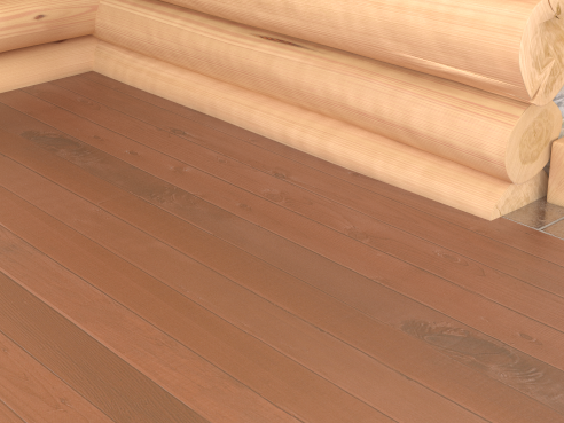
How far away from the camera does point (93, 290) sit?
368 cm

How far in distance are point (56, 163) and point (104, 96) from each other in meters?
1.00

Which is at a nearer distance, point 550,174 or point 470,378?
point 470,378

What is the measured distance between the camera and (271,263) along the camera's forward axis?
12.6 feet

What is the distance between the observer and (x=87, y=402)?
3028 mm

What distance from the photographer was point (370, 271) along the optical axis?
375cm

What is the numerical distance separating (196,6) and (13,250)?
192 centimetres

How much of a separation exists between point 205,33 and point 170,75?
1.32 feet

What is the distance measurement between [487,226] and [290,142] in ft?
4.05

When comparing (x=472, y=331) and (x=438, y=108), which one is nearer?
(x=472, y=331)

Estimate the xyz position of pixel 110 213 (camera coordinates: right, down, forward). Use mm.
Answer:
(-720, 11, 4292)

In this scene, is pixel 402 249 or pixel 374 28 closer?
pixel 402 249

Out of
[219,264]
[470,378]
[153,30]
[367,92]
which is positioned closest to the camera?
[470,378]

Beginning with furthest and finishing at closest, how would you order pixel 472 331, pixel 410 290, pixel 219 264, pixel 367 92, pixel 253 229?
pixel 367 92, pixel 253 229, pixel 219 264, pixel 410 290, pixel 472 331

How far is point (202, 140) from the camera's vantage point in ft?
16.6

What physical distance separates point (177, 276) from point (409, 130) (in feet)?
4.16

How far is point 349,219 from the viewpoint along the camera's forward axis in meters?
4.17

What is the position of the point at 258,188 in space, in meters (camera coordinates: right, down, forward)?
(-0.10, -0.10, 4.49)

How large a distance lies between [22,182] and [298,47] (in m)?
1.45

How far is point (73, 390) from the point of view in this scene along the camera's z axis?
3091 millimetres

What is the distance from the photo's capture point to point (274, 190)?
4464 millimetres

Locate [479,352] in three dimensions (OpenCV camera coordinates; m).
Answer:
(0.63, 0.45, 3.22)

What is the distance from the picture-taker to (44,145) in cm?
507
